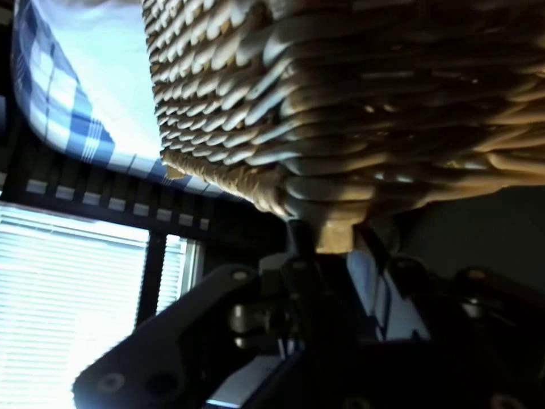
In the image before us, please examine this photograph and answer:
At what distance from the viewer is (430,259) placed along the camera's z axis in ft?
5.644

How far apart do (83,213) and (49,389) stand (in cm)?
64.9

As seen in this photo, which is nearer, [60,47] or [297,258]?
[297,258]

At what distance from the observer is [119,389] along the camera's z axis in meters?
0.079

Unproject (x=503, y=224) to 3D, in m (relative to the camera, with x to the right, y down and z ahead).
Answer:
(0.780, 0.069, 1.454)

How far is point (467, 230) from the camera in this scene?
1.587 metres

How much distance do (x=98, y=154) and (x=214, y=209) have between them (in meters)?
0.582

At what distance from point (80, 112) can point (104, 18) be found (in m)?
0.555

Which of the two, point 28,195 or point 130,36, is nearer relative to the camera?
point 130,36

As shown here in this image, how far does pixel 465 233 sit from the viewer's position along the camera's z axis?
5.215ft

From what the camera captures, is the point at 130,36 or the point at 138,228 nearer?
the point at 130,36

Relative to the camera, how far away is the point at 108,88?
1054mm

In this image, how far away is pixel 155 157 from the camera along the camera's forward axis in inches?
61.90

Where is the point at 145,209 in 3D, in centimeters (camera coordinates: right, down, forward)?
(-55.5, 2.4, 179.2)

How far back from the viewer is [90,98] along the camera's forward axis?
113.3cm

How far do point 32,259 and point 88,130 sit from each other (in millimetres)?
554

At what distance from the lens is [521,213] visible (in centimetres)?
141.0
